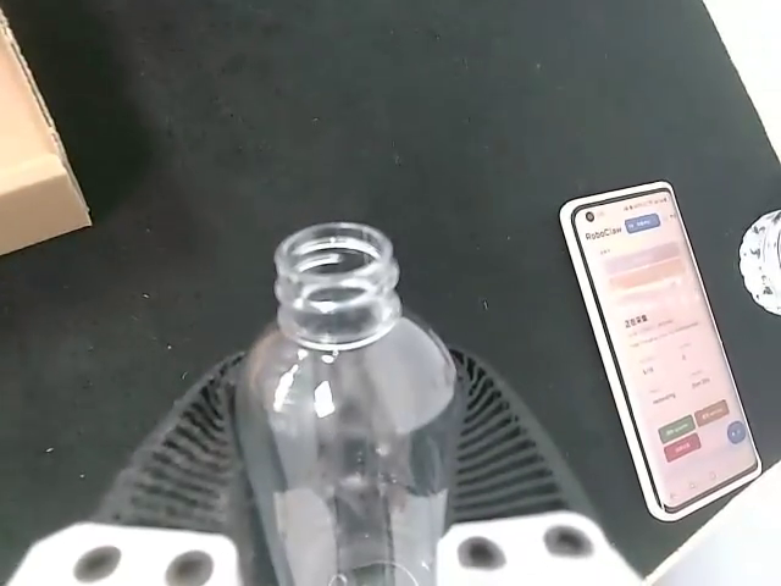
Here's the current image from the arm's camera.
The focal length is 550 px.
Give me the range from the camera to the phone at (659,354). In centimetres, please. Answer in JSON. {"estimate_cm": 27.6}
